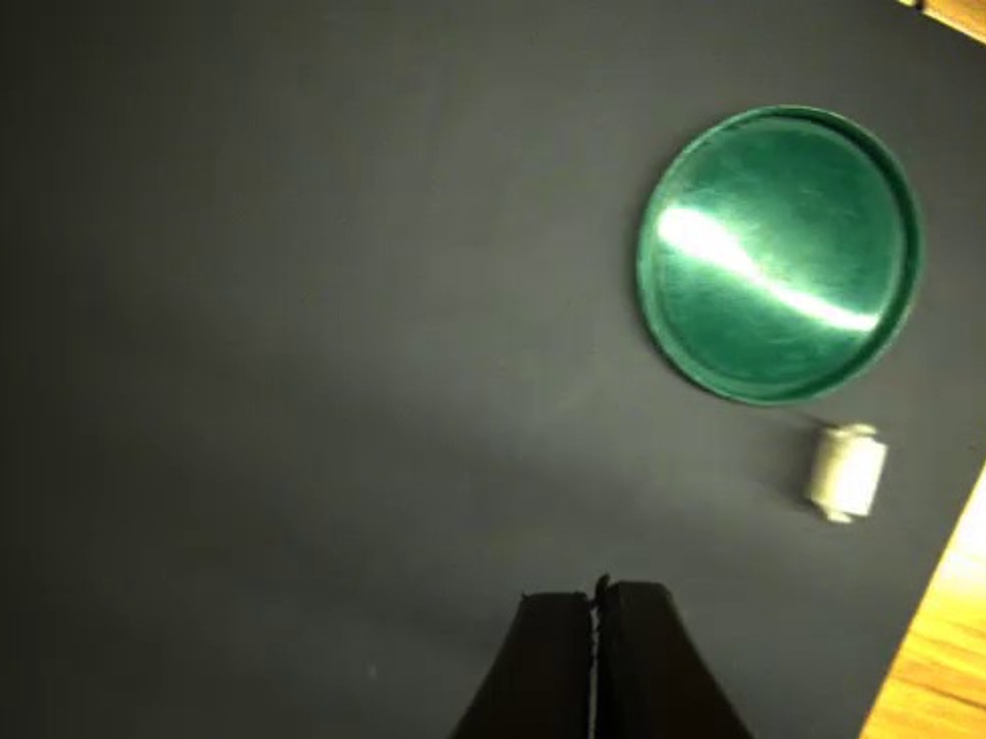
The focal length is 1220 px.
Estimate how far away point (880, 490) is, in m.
0.34
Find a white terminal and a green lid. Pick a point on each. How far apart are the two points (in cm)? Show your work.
White terminal: at (844, 470), depth ≈ 32.6 cm
Green lid: at (780, 254), depth ≈ 32.4 cm
Gap in the image plane ≈ 6.0 cm
Depth gap = 32.6 − 32.4 = 0.2 cm
Distance = √(gap in the image plane² + depth gap²) = √(6.0² + 0.2²) = 6.0 cm
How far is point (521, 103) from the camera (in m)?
0.31
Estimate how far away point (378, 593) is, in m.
0.33
